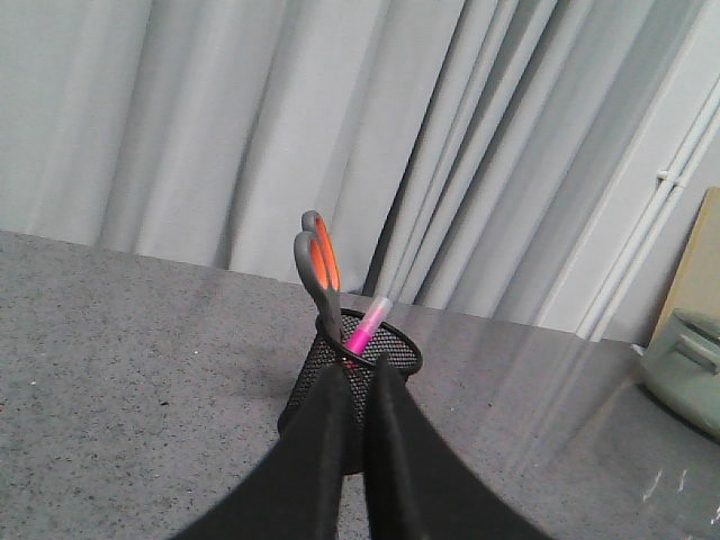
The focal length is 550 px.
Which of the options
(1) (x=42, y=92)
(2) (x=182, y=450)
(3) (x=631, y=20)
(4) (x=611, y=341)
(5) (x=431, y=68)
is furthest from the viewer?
(4) (x=611, y=341)

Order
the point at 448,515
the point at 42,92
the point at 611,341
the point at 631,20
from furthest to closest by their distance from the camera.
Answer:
the point at 611,341
the point at 631,20
the point at 42,92
the point at 448,515

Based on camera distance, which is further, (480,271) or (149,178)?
(480,271)

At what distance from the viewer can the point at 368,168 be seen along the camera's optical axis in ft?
2.533

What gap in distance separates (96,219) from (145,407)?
0.946 feet

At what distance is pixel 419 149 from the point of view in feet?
2.580

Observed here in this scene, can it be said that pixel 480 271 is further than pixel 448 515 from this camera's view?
Yes

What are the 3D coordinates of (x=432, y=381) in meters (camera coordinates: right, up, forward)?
(0.083, -0.155, 0.641)

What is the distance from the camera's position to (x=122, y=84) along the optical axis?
0.564m

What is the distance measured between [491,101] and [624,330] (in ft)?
2.116

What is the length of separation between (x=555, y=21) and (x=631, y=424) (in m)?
0.573

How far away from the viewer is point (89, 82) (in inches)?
21.26

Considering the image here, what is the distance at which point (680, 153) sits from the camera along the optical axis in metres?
1.002

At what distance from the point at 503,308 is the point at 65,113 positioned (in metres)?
0.744

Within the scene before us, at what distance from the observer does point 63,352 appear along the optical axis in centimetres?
42.4

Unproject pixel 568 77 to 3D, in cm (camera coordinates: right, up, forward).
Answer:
(31.6, 26.0, 85.0)

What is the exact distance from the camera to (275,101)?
657mm

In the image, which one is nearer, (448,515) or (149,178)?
(448,515)

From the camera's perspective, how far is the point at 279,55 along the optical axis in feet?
2.110

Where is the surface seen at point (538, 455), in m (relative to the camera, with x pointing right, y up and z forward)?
(0.184, -0.215, 0.579)

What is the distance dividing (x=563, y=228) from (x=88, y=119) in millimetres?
760

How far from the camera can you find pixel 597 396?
2.681 feet

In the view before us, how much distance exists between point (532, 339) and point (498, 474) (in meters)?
0.477
